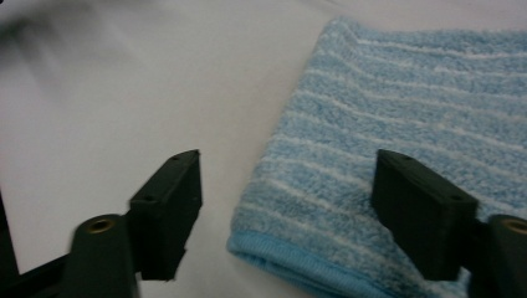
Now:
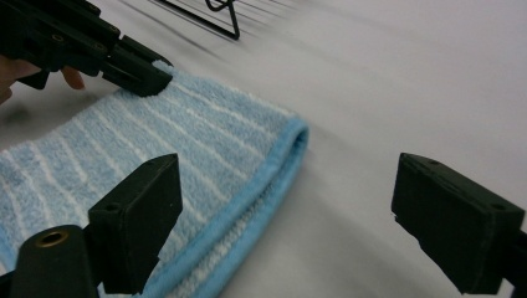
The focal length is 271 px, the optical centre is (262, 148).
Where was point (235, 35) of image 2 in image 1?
out of view
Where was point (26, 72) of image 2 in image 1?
moved
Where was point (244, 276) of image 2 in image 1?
hidden
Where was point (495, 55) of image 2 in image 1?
out of view
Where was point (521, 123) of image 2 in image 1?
out of view
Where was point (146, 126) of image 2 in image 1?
moved
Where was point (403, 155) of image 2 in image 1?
on the gripper
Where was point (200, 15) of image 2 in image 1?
out of view
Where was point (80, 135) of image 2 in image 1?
moved
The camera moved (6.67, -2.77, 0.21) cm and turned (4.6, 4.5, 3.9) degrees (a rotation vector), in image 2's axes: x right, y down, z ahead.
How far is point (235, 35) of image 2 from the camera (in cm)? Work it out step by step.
Same point in image 1: out of view, so can't triangulate
Estimated depth: about 23.6 cm
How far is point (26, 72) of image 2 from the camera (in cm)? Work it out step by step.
Same point in image 1: it moved, so can't triangulate
Estimated depth: about 15.9 cm
